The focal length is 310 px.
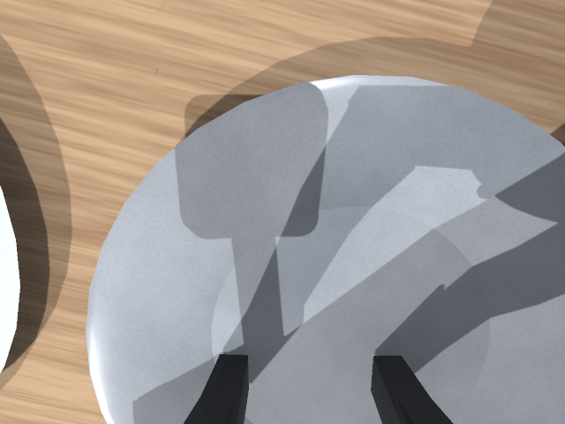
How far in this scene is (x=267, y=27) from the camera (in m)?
0.101

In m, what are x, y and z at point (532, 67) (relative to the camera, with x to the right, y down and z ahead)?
(0.081, -0.047, 0.102)

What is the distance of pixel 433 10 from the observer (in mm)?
99

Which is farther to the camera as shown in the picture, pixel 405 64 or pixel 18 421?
pixel 18 421

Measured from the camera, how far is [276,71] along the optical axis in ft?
0.341

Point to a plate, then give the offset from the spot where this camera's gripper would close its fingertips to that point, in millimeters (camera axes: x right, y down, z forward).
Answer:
(341,260), offset (10, -44, -8)

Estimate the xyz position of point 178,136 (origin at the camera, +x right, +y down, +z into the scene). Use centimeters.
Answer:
(-3.6, -2.6, 10.9)

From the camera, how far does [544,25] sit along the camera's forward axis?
10.0 cm

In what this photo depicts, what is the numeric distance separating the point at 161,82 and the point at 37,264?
8.3cm

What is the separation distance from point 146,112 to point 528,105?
12.8 cm

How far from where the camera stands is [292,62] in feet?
0.339

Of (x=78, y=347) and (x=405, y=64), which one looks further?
(x=78, y=347)

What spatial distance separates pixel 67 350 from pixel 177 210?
0.081 m

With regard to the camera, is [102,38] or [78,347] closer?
[102,38]

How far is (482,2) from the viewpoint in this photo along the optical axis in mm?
99

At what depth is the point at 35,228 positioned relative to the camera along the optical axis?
11.6cm

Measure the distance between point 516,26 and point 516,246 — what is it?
2.79 inches

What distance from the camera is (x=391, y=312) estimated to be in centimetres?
11.6
